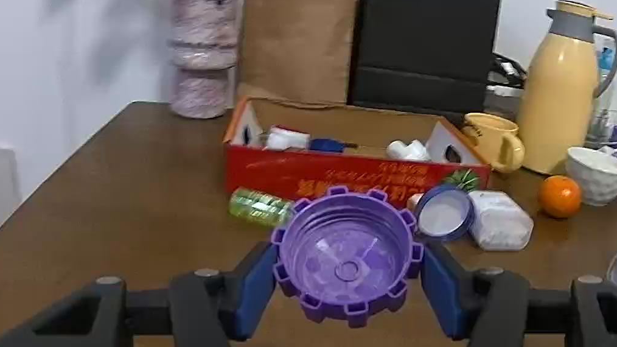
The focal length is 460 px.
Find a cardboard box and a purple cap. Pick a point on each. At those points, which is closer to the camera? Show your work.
Cardboard box: at (291, 172), depth ≈ 53.0 cm
Purple cap: at (348, 252), depth ≈ 15.3 cm
Depths: 15.3 < 53.0
Closer: purple cap
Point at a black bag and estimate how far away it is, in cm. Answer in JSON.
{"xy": [426, 21], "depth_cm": 80.2}
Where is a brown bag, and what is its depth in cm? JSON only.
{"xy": [297, 27], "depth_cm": 82.4}
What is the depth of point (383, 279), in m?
0.145
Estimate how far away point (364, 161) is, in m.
0.537
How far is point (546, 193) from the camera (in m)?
0.603
